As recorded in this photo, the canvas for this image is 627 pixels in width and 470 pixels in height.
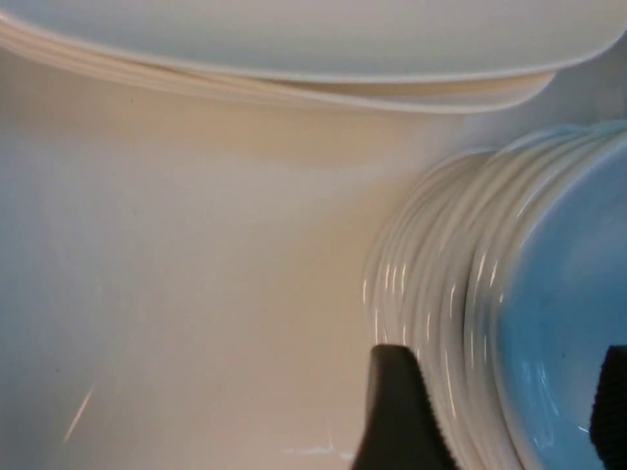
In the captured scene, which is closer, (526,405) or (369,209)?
(526,405)

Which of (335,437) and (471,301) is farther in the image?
(335,437)

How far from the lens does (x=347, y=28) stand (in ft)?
0.65

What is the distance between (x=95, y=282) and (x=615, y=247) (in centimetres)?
19.1

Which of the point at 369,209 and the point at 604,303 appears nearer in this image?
the point at 604,303

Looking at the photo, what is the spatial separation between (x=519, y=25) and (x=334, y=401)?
6.76 inches

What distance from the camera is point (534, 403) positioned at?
15.9 centimetres

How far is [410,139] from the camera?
0.27 m

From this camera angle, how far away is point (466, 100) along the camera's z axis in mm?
207

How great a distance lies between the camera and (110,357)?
242mm

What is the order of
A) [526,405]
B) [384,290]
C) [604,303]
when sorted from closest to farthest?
[526,405] < [604,303] < [384,290]

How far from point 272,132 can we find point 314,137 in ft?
0.06

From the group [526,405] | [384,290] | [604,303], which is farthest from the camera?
[384,290]

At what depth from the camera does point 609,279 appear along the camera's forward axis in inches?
7.48

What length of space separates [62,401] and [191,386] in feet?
0.17

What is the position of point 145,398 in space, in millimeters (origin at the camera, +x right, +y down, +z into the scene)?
(-71, 70, 247)

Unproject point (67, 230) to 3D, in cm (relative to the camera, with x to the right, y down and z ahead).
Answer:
(-10.0, -0.2, 23.5)

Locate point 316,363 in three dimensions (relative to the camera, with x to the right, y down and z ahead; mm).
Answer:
(1, 59, 267)

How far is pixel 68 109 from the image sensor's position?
0.759 feet

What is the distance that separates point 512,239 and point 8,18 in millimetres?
149

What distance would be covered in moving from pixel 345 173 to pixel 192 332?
0.319 ft

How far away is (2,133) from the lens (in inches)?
8.88

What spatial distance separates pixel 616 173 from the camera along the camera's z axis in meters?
0.17
